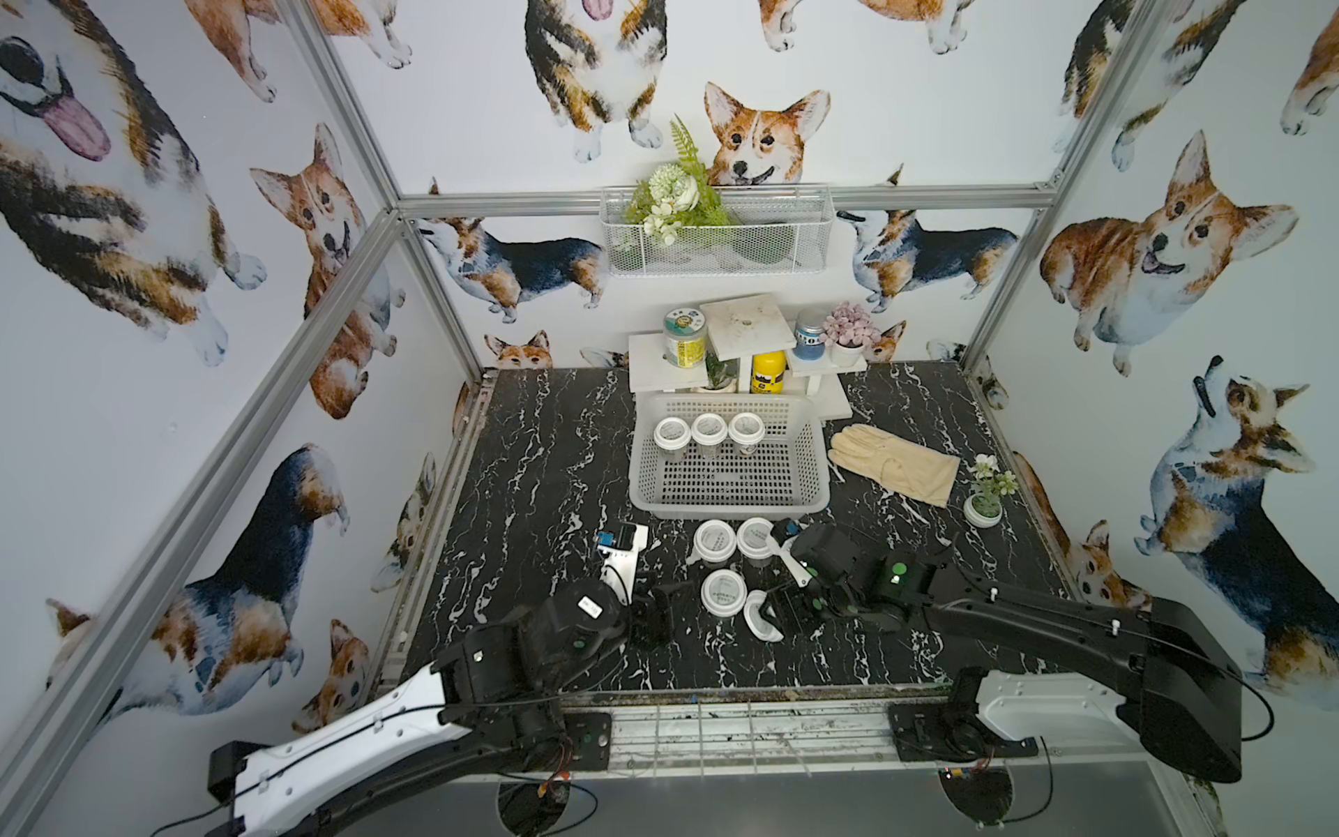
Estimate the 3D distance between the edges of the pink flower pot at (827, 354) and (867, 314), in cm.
10.0
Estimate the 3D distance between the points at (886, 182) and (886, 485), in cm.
57.0
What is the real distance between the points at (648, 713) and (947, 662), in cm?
47.3
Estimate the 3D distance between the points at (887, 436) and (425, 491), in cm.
95.9
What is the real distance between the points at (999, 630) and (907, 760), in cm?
35.2
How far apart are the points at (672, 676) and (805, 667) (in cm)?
20.8
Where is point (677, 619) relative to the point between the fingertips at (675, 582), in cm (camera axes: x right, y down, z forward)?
0.6, 2.4, -6.5
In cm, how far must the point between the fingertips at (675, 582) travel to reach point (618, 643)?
13.0
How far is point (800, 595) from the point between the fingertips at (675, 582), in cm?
17.3
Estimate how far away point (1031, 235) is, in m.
1.009
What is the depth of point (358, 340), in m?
0.840
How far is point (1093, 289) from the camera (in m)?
0.903
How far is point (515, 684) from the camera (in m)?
0.492
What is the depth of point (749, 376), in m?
1.101
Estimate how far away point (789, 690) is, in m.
0.808
